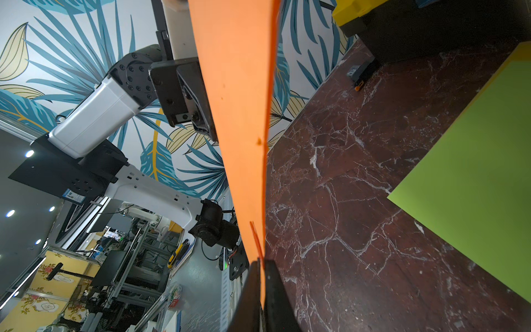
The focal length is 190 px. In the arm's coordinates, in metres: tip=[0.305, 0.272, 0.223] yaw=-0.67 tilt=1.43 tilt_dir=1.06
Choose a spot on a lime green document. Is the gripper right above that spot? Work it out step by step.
Lime green document: pixel (465, 191)
Where the gripper would land: (261, 269)
Offset right in the image ≈ 0.115 m
Offset up in the image ≈ 0.105 m
Image right, in the arm's axes = (cos(yaw), sin(yaw)) = (cos(-0.67), sin(-0.67)) = (0.784, -0.621)
Image up, in the arm's axes = (-sin(yaw), cos(yaw)) = (0.621, 0.784)
Move = offset right × image right + offset up × image up = 0.115 × (0.784, -0.621) + 0.105 × (0.621, 0.784) = (0.155, 0.011) m
Goal = tip + move = (0.305, 0.272) + (0.155, 0.011) = (0.460, 0.283) m
Distance to move = √(0.155² + 0.011²) = 0.155 m
Lined up (within 0.02 m)? 0.155 ≥ 0.02, so no
